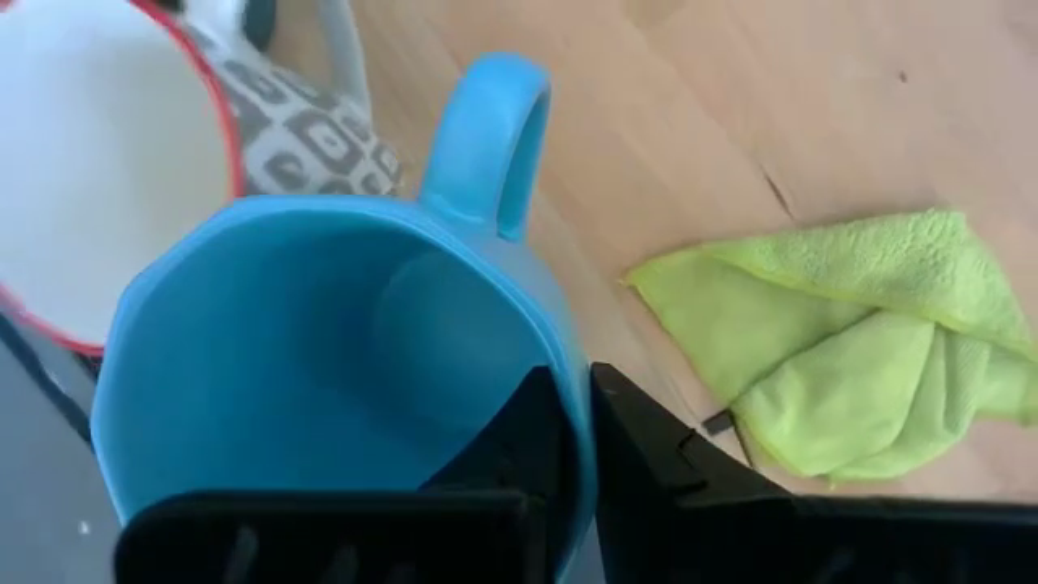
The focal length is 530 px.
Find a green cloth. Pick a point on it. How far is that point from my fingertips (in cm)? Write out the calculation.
Where the fingertips would meet: at (572, 389), depth ≈ 11.0 cm
Green cloth: at (845, 325), depth ≈ 30.3 cm
Ahead = object depth - fingertip depth = 30.3 - 11.0 = 19.3 cm
Right of the fingertips ≈ 17.7 cm
Down from the fingertips ≈ -0.3 cm
Distance = √(ahead² + right² + down²) = √(19.3² + 17.7² + (-0.3)²) = 26.2 cm
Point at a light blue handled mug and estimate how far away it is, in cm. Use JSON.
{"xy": [336, 330], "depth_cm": 14.1}
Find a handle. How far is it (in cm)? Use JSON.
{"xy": [477, 184], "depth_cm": 9.3}
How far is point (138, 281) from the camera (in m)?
0.089
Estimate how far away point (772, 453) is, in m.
0.328
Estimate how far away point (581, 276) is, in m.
0.352
